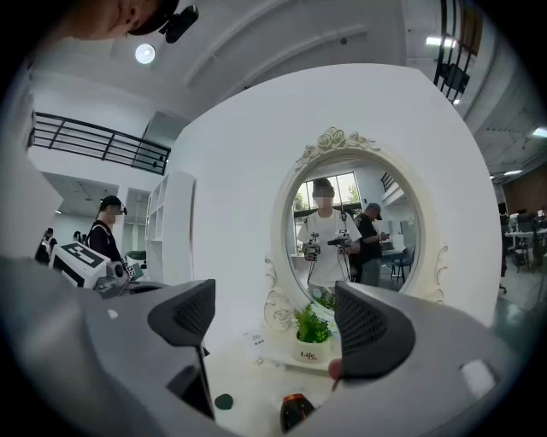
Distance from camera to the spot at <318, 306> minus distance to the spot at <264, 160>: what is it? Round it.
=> -0.24 meters
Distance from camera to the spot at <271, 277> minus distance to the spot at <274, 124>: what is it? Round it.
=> -0.12 meters
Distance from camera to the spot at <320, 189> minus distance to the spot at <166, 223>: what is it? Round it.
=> -0.44 meters
